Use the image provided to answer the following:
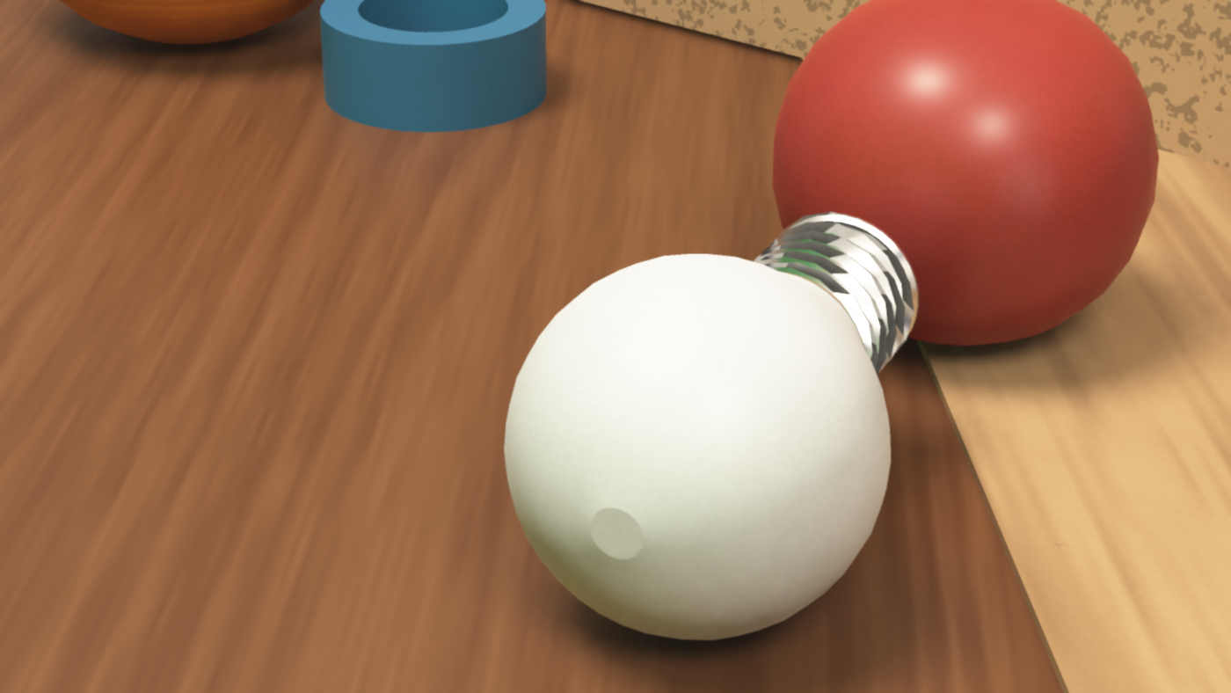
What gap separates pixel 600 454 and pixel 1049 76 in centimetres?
11.7

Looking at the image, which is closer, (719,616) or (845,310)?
(719,616)

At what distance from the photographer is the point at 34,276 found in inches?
17.73

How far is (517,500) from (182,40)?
0.253 meters

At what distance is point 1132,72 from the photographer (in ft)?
1.331

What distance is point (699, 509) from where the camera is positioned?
12.31 inches

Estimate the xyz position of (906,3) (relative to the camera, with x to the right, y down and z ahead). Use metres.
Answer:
(0.047, -0.056, 0.404)

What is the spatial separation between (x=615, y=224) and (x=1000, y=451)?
0.111m

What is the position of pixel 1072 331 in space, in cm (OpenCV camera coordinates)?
(7.8, -0.2, 42.7)

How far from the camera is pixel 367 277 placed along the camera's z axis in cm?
45.1

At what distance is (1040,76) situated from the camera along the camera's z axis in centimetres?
39.0

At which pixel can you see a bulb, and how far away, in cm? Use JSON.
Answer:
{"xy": [713, 429], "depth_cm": 31.2}

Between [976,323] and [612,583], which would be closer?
[612,583]

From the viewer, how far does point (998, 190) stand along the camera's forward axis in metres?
0.387

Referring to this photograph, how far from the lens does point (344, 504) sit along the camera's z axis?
0.376 m

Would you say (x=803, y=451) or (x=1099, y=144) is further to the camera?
(x=1099, y=144)

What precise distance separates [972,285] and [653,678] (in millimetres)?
96

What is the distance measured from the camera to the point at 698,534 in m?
0.314
